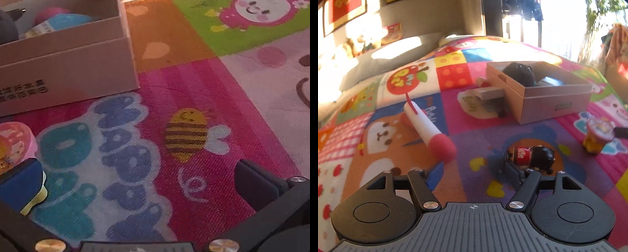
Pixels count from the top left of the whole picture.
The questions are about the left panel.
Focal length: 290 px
depth of the spot at pixel (39, 93)
Measure in mm. -> 226 millimetres
If I drew a straight line from the box at (39, 77) to the spot at pixel (39, 93), how long would it be in mm? -> 15 millimetres
Of the spot at pixel (82, 31) and the spot at pixel (51, 114), which is a longer way from the camera? -> The spot at pixel (51, 114)
How far are the spot at pixel (51, 114) and the spot at pixel (82, 31) from each other in mm? -> 75 millimetres
